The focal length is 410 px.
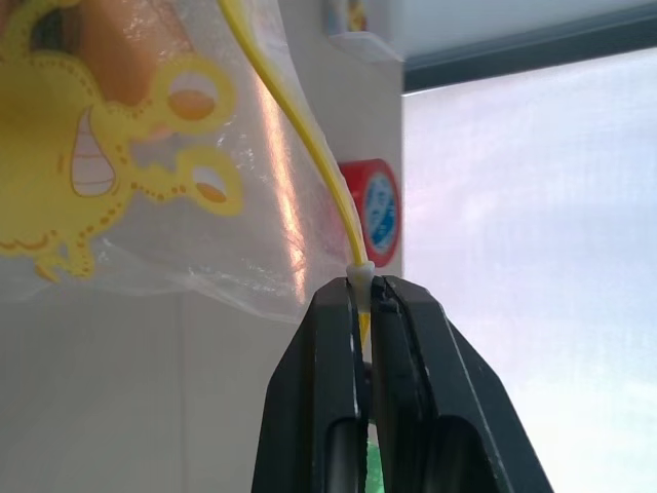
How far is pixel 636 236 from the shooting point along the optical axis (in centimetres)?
62.9

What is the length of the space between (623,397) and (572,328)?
0.128 m

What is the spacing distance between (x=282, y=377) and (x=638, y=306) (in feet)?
2.448

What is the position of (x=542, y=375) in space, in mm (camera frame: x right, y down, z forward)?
(383, 228, 704)

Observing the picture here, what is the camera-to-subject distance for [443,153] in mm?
799

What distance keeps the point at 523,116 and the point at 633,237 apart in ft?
0.886

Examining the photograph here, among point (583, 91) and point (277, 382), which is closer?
point (277, 382)

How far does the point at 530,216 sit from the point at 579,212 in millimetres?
75

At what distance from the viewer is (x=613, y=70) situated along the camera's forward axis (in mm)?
647

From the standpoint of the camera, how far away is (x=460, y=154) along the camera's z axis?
78.3 centimetres

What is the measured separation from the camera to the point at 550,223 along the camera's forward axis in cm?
69.4

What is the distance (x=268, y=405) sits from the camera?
0.063 meters

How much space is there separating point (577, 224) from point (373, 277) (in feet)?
2.338

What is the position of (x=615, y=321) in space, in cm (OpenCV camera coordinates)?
(46.1, 12.2, 63.5)

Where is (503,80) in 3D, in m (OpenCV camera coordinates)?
(0.330, -0.300, 0.740)

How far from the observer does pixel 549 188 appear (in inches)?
27.50

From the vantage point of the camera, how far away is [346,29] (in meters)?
0.429

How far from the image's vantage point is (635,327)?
62.1 cm

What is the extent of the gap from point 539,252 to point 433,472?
0.734 m
